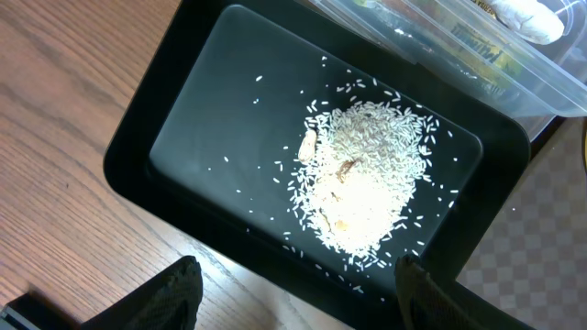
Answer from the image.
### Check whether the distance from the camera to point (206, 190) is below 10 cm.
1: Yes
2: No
2: No

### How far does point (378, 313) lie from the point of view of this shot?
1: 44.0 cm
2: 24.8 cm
2: 24.8 cm

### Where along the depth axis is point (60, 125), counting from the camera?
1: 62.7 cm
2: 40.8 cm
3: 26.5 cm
3: 26.5 cm

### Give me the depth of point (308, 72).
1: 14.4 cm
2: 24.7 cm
2: 24.7 cm

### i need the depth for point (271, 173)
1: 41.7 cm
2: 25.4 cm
2: 25.4 cm

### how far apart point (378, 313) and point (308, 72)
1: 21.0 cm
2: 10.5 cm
1: 21.0 cm

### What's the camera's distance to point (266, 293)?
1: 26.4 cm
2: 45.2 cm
1: 26.4 cm

